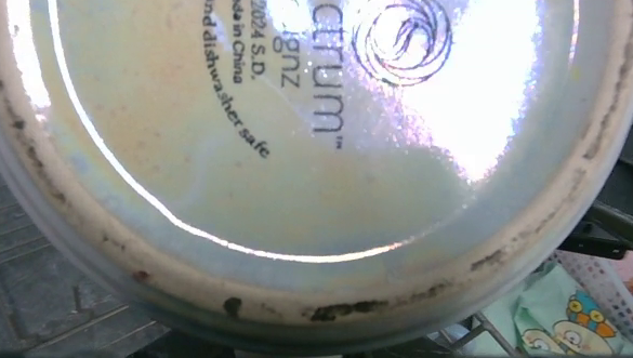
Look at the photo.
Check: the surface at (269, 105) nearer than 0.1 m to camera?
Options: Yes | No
Yes
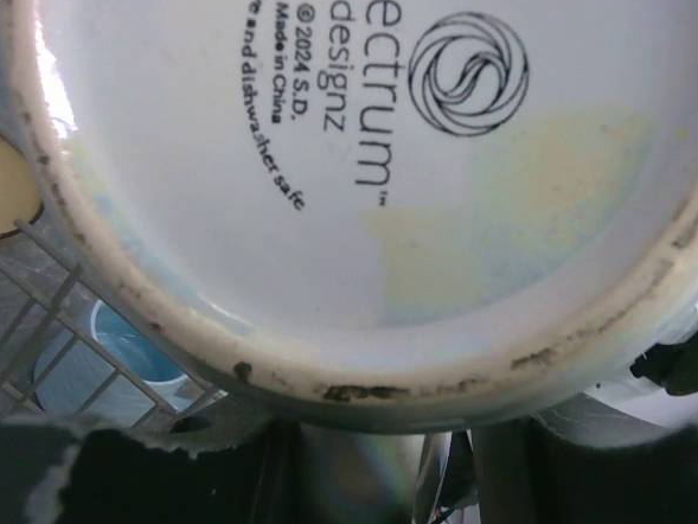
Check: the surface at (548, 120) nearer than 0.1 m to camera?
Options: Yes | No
Yes
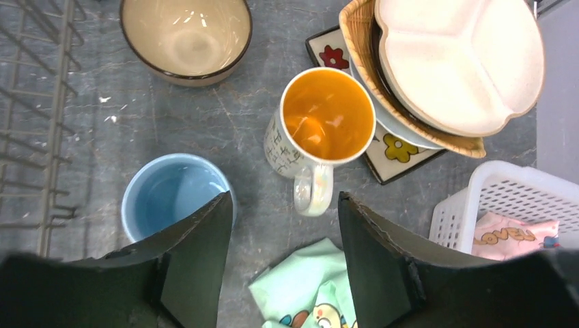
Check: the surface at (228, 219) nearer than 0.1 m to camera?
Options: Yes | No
No
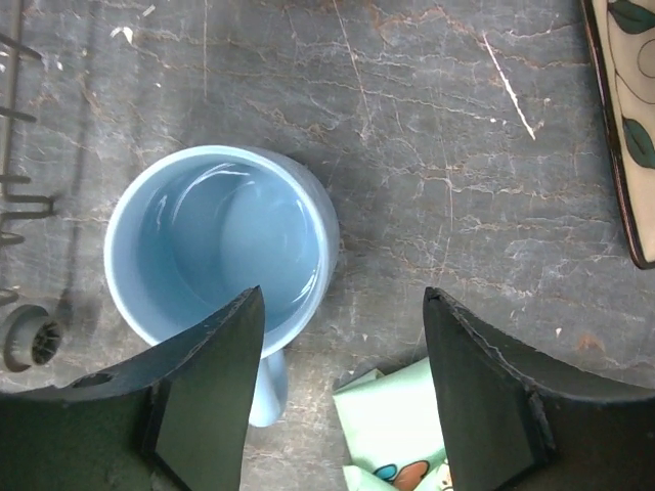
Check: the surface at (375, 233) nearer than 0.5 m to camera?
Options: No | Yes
Yes
